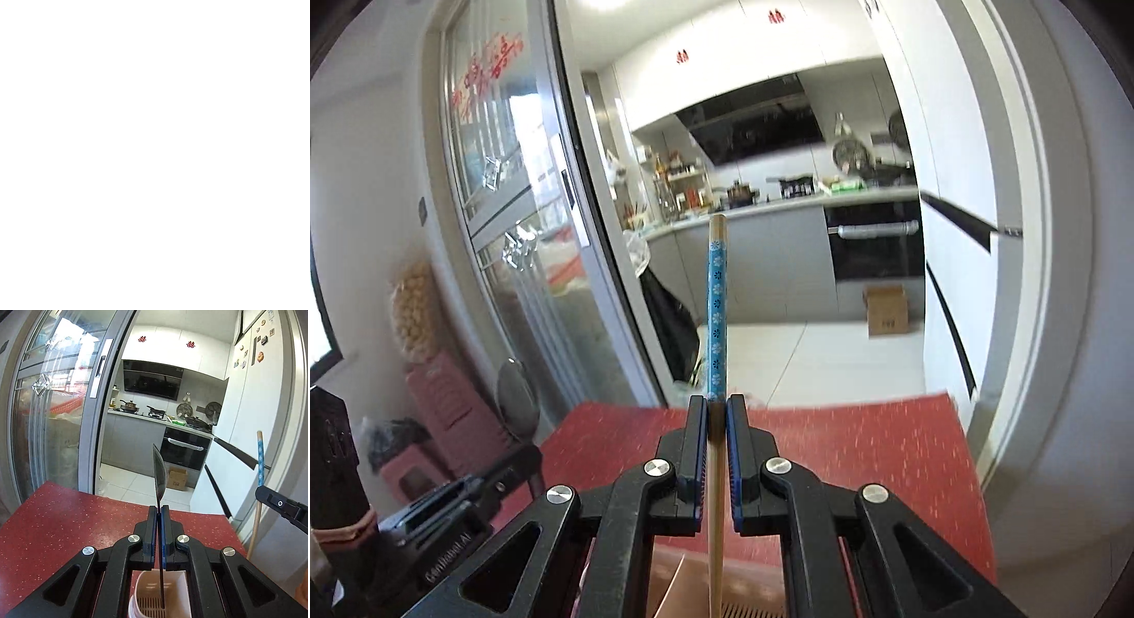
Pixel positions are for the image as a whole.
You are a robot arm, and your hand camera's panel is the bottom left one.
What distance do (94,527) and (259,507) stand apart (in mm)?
391

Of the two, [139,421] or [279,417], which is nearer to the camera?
[279,417]

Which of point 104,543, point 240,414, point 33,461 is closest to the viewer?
point 104,543

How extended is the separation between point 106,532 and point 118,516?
83mm

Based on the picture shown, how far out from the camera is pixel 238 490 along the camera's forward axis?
0.605 m

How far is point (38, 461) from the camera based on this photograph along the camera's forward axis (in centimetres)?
56.0

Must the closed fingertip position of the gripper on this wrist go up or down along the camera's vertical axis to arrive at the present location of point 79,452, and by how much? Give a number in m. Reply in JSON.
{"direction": "up", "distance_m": 0.086}

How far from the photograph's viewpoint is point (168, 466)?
193.7 centimetres

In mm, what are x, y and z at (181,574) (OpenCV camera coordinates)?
(39, 158, 163)

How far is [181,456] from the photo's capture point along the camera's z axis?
73.33 inches

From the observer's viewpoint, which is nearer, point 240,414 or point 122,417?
point 240,414

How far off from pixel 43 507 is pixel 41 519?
0.054 metres

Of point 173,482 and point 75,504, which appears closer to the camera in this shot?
point 75,504

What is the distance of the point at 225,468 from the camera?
2.762ft

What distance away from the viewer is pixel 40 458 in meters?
0.555

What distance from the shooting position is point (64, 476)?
646 mm

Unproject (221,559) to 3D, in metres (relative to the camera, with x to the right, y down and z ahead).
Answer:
(0.036, 0.051, 0.060)

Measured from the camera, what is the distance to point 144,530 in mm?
91

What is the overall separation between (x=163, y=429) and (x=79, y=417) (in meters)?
1.344

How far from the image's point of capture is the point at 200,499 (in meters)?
1.164

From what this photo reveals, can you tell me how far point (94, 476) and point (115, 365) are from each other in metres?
0.413

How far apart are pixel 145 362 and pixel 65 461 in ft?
5.752

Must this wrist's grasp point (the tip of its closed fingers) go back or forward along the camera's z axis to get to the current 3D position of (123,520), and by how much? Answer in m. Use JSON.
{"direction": "forward", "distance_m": 0.294}

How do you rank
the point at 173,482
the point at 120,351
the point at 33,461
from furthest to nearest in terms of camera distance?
the point at 173,482 > the point at 33,461 > the point at 120,351

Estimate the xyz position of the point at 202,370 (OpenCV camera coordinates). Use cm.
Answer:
(61.1, -123.3, 155.8)

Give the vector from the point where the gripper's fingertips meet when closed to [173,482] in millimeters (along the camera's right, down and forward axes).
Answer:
(241, 183, 1673)

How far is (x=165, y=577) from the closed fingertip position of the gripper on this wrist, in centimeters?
12.8
